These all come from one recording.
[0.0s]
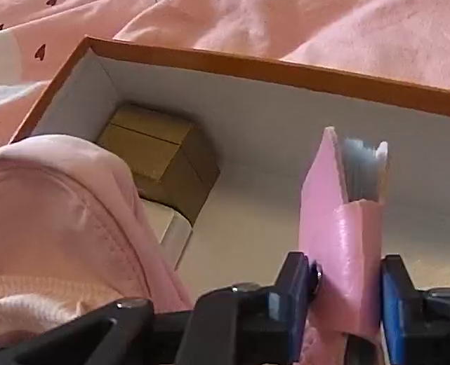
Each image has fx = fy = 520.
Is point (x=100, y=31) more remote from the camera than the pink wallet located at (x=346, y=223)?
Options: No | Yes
Yes
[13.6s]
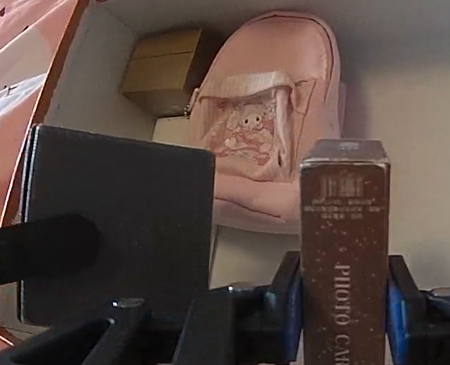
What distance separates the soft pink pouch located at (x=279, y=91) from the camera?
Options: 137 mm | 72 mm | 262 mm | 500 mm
262 mm
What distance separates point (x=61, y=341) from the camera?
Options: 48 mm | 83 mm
83 mm
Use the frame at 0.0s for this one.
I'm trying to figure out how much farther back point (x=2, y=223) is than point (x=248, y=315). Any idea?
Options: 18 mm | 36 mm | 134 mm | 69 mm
69 mm
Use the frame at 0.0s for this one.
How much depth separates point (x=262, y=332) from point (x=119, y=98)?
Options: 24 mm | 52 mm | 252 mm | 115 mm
252 mm
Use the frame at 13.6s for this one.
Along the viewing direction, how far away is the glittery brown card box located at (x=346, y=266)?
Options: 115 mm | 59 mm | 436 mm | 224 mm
115 mm
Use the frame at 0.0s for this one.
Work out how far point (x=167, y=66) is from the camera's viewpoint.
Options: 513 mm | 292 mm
292 mm
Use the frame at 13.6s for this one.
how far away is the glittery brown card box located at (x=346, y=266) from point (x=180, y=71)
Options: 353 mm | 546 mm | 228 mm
228 mm
